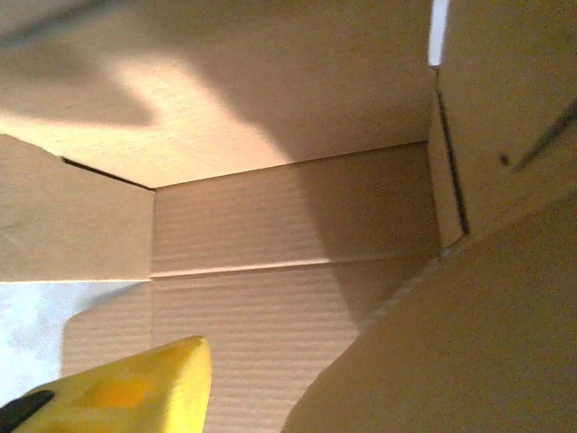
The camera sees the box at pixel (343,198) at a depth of 16.2 cm.
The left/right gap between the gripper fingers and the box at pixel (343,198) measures 2.5 cm right.
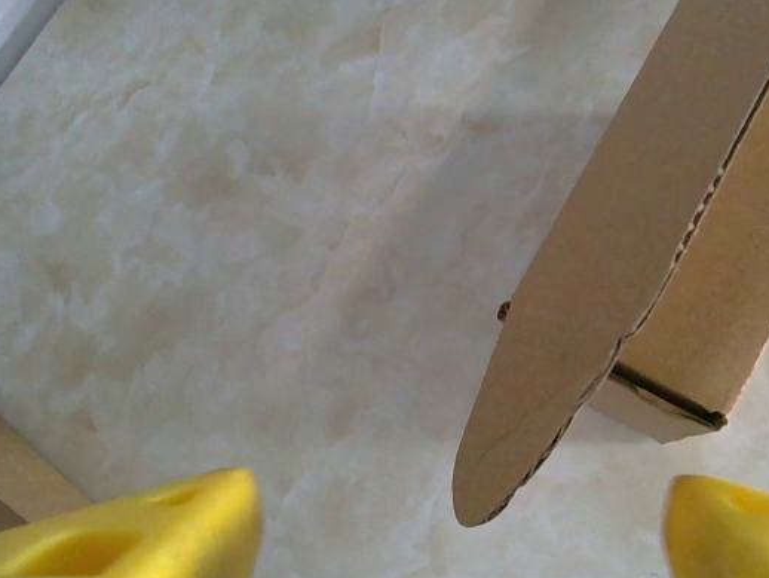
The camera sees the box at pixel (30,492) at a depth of 28.8 cm.
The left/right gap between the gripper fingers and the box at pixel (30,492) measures 21.5 cm left.
